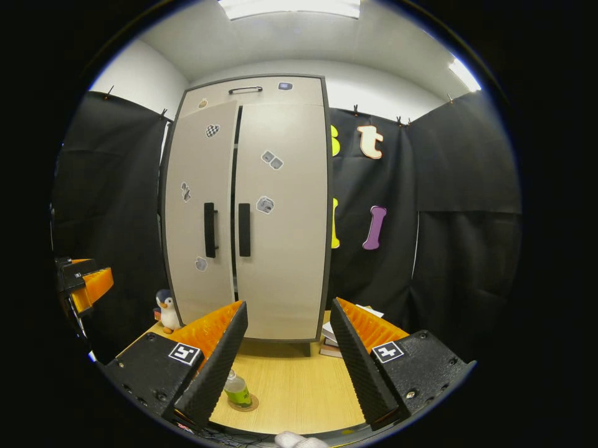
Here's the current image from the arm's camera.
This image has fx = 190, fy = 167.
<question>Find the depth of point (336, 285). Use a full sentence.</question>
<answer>From where the picture was taken, point (336, 285) is about 102.4 cm away.</answer>
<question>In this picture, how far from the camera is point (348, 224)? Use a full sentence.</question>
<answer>Along the camera's viewing axis, point (348, 224) is 99.5 cm out.</answer>
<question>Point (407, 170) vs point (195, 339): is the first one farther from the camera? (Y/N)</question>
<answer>Y.</answer>
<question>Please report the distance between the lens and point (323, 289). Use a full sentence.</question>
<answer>The camera sees point (323, 289) at a depth of 50.2 cm.</answer>
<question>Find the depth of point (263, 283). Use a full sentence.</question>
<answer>In this image, the depth of point (263, 283) is roughly 46.9 cm.</answer>
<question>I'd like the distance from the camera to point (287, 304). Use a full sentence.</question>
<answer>The depth of point (287, 304) is 48.1 cm.</answer>
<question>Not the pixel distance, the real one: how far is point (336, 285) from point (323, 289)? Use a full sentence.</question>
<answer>A string stretched from point (336, 285) to point (323, 289) would measure 57.7 cm.</answer>
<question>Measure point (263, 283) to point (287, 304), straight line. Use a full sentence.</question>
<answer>The actual distance between point (263, 283) and point (287, 304) is close to 10.1 cm.</answer>
